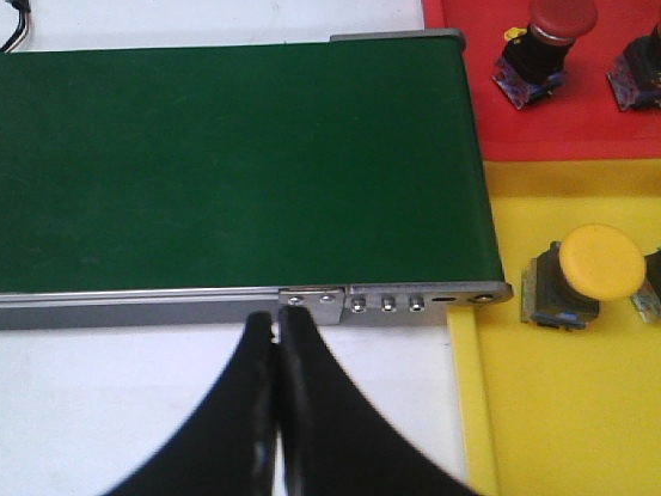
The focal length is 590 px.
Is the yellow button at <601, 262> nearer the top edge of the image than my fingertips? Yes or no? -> Yes.
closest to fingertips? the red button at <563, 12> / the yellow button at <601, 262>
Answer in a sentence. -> Of the red button at <563, 12> and the yellow button at <601, 262>, the one with less distance to the fingertips is the yellow button.
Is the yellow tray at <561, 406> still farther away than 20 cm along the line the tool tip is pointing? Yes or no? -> No.
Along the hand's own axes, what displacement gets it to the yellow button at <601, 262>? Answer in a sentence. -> The hand-frame displacement from the fingertips to the yellow button at <601, 262> is 15.0 cm to the right, 5.7 cm down and 15.4 cm forward.
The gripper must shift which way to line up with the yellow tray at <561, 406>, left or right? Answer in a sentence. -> The yellow tray at <561, 406> lies to the gripper's right.
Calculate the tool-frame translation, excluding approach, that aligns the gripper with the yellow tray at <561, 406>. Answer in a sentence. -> To line the gripper up with the yellow tray at <561, 406> in its own frame, it should move 15.2 cm to the right and 15.0 cm down.
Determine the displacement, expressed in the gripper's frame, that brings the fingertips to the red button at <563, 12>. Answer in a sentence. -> Using the gripper's own axes, the move from the fingertips to the red button at <563, 12> is 16.2 cm to the right, 4.9 cm up and 26.1 cm forward.
